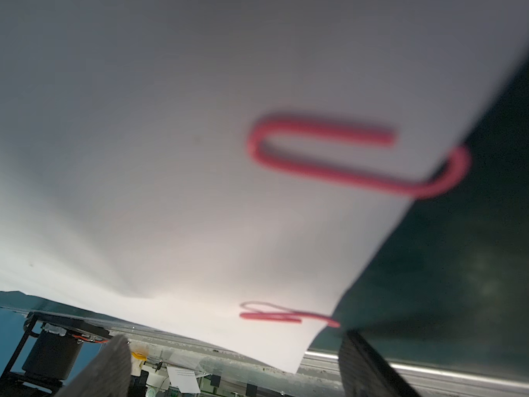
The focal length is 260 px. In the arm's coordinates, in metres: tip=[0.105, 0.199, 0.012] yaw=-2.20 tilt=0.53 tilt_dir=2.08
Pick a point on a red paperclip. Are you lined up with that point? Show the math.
Red paperclip: at (289, 316)
Going straight down, the gripper lands at: (239, 314)
Error right in the image ≈ 0.018 m
Error up in the image ≈ 0.012 m
Image right, in the arm's axes = (cos(yaw), sin(yaw)) = (cos(-2.20), sin(-2.20)) = (-0.589, -0.808)
Image up, in the arm's axes = (-sin(yaw), cos(yaw)) = (0.808, -0.589)
Move = error right · image right + error up · image up = 0.018 · (-0.589, -0.808) + 0.012 · (0.808, -0.589) = (-0.001, -0.022) m
Goal = tip + move = (0.105, 0.199) + (-0.001, -0.022) = (0.104, 0.177) m
Length of the move = √((-0.001)² + (-0.022)²) = 0.022 m
Lined up (within 0.02 m)? 0.022 ≥ 0.02, so no
